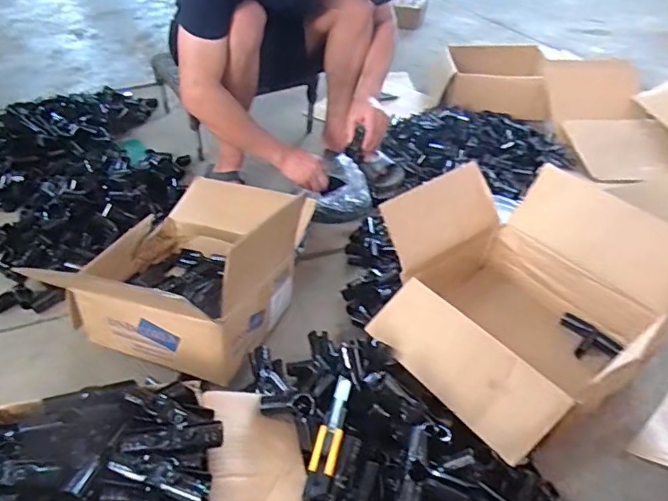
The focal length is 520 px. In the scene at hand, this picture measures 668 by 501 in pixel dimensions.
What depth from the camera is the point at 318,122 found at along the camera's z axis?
1.687 m

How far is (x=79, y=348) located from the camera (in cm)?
97.4

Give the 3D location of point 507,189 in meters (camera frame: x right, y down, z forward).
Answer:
(0.476, -0.171, 1.524)

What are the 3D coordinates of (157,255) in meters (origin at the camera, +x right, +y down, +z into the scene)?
(-0.398, 0.012, 1.124)

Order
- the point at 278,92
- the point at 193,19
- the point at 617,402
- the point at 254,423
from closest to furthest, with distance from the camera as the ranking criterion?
the point at 254,423 → the point at 617,402 → the point at 193,19 → the point at 278,92

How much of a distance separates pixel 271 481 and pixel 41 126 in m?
1.279

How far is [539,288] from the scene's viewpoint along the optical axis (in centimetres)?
110.8

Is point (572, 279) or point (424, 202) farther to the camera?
point (572, 279)

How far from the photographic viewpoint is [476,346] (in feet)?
2.907

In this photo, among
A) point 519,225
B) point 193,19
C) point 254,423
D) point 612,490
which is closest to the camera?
point 254,423

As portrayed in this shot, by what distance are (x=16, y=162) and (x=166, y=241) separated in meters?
0.657

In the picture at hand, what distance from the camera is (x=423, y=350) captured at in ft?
2.953

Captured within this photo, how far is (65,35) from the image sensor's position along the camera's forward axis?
91.27 inches

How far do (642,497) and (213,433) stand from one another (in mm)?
654

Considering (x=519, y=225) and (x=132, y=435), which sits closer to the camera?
(x=132, y=435)

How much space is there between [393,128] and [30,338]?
1.168 meters

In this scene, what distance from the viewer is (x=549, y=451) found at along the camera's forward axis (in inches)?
34.39

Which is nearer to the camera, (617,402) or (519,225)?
(617,402)

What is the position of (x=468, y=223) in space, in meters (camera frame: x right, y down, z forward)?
(0.258, -0.053, 1.061)

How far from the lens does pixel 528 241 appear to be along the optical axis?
1107mm

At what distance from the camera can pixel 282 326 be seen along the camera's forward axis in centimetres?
104.4

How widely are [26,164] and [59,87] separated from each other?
0.738 metres

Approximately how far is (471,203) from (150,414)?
706 millimetres
